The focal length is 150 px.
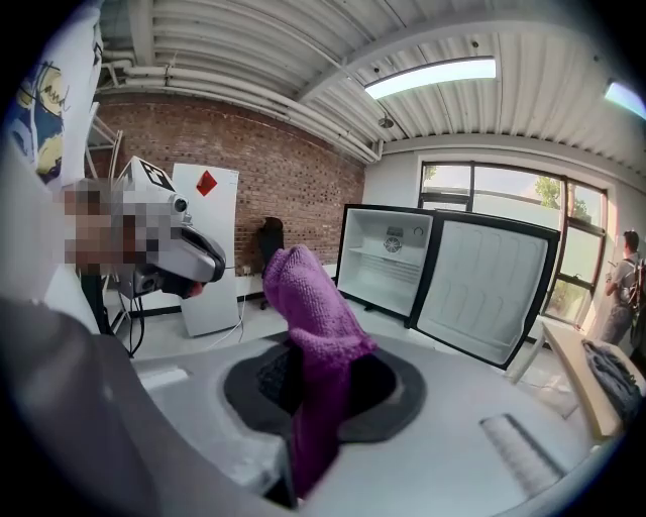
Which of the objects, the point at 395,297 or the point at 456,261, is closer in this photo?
the point at 456,261

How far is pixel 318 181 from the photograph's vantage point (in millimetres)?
2234

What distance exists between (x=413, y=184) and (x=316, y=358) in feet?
9.813

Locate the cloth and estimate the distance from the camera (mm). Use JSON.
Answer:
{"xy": [309, 302], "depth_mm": 93}

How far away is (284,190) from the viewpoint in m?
1.916

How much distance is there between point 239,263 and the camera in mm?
1751

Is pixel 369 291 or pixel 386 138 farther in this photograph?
pixel 386 138

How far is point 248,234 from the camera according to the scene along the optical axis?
69.22 inches

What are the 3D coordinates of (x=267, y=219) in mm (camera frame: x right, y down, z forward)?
(-659, -415, 1656)

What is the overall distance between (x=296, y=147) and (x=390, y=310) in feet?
7.355

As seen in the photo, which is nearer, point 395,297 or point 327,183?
point 395,297

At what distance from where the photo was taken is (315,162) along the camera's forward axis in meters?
2.103

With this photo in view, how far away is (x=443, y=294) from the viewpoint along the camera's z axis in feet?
1.381

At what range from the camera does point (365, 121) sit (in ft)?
6.135

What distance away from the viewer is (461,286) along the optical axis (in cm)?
37.8

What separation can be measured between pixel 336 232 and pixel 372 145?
1.834 meters

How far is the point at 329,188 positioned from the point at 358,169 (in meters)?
0.907

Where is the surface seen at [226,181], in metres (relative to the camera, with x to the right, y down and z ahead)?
(-0.772, -0.583, 0.998)
